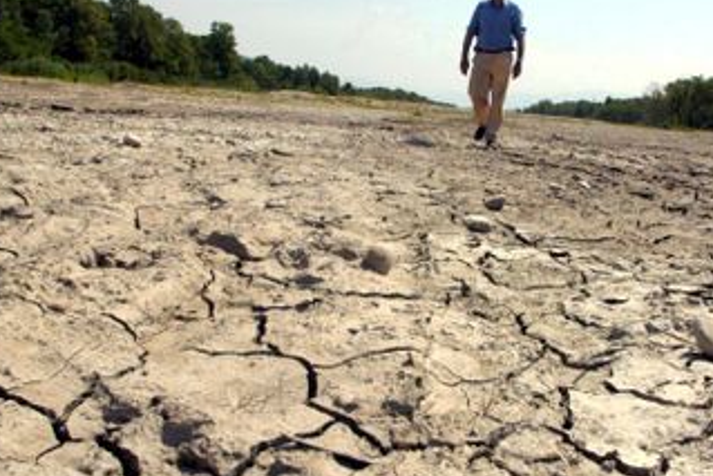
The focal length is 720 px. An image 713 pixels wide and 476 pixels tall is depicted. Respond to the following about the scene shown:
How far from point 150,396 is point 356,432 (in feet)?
1.75

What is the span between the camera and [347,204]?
357cm

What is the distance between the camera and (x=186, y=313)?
234cm

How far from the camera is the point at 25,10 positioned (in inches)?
1422

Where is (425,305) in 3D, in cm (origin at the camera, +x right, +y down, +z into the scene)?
(24, 23, 250)

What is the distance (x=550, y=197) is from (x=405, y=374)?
2403 millimetres

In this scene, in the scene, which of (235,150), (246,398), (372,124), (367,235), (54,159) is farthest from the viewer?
(372,124)

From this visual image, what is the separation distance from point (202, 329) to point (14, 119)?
12.0ft

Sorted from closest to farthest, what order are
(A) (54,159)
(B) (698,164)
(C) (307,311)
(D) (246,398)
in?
(D) (246,398) → (C) (307,311) → (A) (54,159) → (B) (698,164)

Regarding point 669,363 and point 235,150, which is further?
point 235,150

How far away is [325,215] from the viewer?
332 cm

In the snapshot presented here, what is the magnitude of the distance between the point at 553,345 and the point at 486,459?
2.30ft

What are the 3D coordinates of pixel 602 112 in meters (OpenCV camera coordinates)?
(15.11, -7.67, 43.75)

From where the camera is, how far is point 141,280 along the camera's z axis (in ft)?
8.16

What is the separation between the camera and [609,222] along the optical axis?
3697 mm

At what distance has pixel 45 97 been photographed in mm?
7013

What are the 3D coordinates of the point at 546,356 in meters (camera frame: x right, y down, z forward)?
(0.59, 0.37, 2.21)

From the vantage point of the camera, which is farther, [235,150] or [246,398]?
[235,150]

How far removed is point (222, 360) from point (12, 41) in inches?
1301

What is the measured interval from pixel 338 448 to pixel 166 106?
620 cm

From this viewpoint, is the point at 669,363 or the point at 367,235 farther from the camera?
the point at 367,235

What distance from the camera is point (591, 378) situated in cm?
208

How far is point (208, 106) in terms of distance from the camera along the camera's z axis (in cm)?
800
